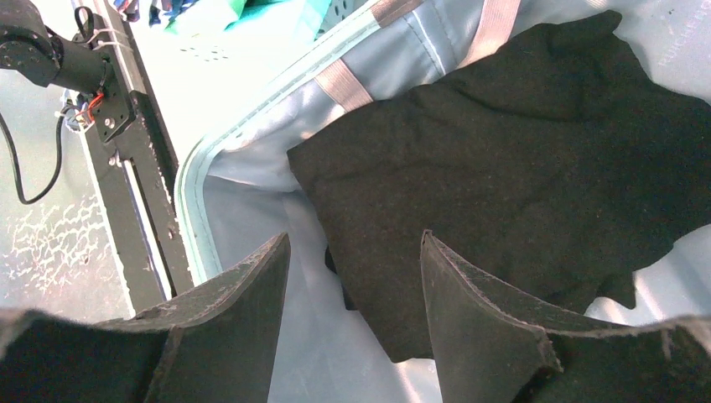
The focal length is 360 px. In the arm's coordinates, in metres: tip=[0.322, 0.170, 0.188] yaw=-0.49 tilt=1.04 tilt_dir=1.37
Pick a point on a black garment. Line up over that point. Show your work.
Black garment: at (537, 157)
Going straight down, the gripper lands at: (434, 237)
Offset right in the picture ≈ 0.072 m
Offset up in the picture ≈ 0.053 m
Picture right, in the arm's axes = (cos(yaw), sin(yaw)) = (cos(-0.49), sin(-0.49)) = (0.882, -0.471)
Picture up, in the arm's axes = (-sin(yaw), cos(yaw)) = (0.471, 0.882)
Move = offset right × picture right + offset up × picture up = 0.072 × (0.882, -0.471) + 0.053 × (0.471, 0.882) = (0.088, 0.013) m
Target = tip + move = (0.322, 0.170) + (0.088, 0.013) = (0.410, 0.183) m
Length of the move = √(0.088² + 0.013²) = 0.089 m
Lined up already (within 0.02 m)? 0.089 ≥ 0.02, so no
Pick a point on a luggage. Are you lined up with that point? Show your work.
Luggage: at (401, 42)
Going straight down, the gripper lands at: (434, 237)
Offset right in the picture ≈ -0.011 m
Offset up in the picture ≈ 0.135 m
Picture right, in the arm's axes = (cos(yaw), sin(yaw)) = (cos(-0.49), sin(-0.49)) = (0.882, -0.471)
Picture up, in the arm's axes = (-sin(yaw), cos(yaw)) = (0.471, 0.882)
Move = offset right × picture right + offset up × picture up = -0.011 × (0.882, -0.471) + 0.135 × (0.471, 0.882) = (0.054, 0.124) m
Target = tip + move = (0.322, 0.170) + (0.054, 0.124) = (0.376, 0.294) m
Length of the move = √(0.054² + 0.124²) = 0.135 m
Lined up (within 0.02 m)? 0.135 ≥ 0.02, so no
